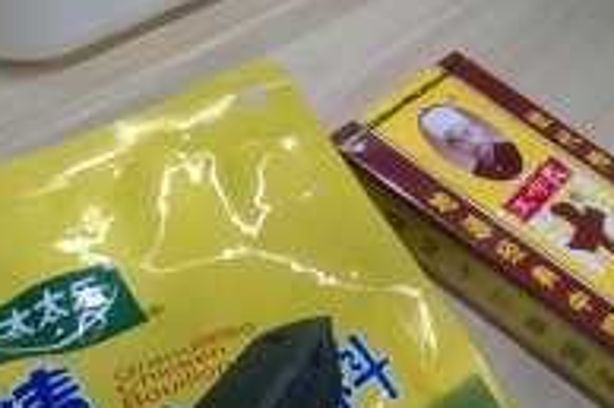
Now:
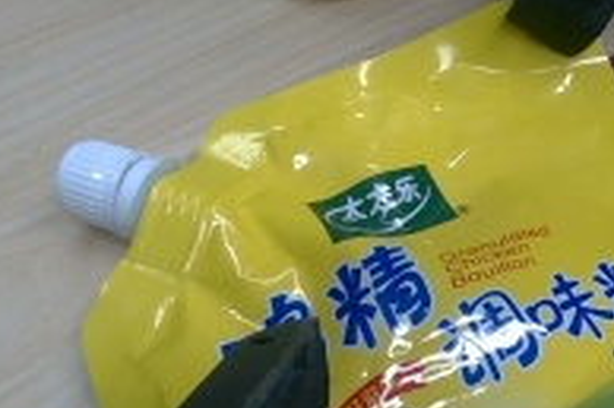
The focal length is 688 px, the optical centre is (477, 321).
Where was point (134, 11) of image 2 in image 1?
out of view
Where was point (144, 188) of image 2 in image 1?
out of view
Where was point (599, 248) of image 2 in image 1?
hidden
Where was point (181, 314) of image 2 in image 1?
out of view
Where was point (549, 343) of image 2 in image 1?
out of view
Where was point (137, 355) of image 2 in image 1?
out of view
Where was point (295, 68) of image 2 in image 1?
out of view
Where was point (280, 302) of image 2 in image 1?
out of view
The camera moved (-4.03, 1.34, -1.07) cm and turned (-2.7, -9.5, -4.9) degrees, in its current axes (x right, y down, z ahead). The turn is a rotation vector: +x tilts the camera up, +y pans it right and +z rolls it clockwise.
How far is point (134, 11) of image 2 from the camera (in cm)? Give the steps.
In image 1: out of view, so can't triangulate
Estimated depth: about 20.8 cm
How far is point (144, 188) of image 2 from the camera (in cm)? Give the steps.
In image 1: out of view, so can't triangulate
Estimated depth: about 15.7 cm
